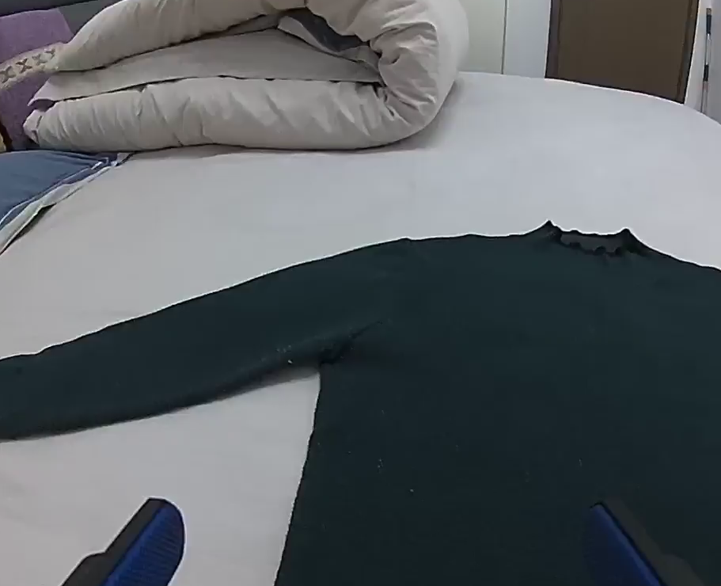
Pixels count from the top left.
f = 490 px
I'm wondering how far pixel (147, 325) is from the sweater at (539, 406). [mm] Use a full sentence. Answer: The sweater at (539, 406) and pixel (147, 325) sit about 321 mm from each other.
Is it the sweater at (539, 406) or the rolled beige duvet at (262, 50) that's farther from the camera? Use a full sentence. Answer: Between the sweater at (539, 406) and the rolled beige duvet at (262, 50), the greater distance from the camera belongs to the rolled beige duvet.
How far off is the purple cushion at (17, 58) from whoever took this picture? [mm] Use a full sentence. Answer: The purple cushion at (17, 58) is at a depth of 874 mm.
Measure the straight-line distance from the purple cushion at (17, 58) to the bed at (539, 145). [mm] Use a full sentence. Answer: The vector from the purple cushion at (17, 58) to the bed at (539, 145) has a length of 1176 mm.
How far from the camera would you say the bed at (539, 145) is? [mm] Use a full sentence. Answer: The image puts the bed at (539, 145) at a depth of 760 mm.
